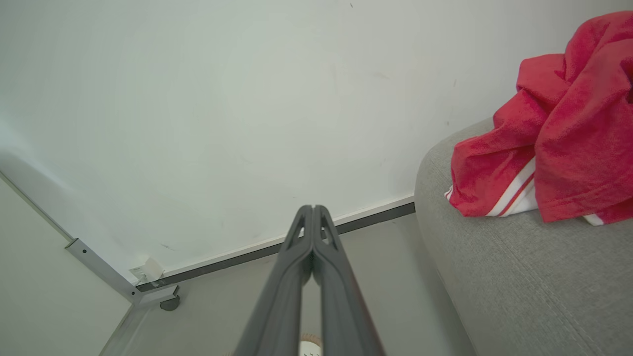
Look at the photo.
> Depth of the seat @ (x=534, y=287) from the viewer?
198 mm
> Please report the distance between the lens and the clothing @ (x=559, y=133).
181 mm
> Estimate the camera's range to point (x=376, y=116).
619 mm
> Camera-to-point (x=294, y=175) range?
720 mm
> Please compute the straight-line distance between the seat @ (x=534, y=287) and point (x=197, y=154).
751 mm
> Say whether point (x=260, y=215) is located less than 1500 mm from the camera that shot this.
Yes
> Q: distance between point (x=294, y=175) and point (x=376, y=116)?
280 mm
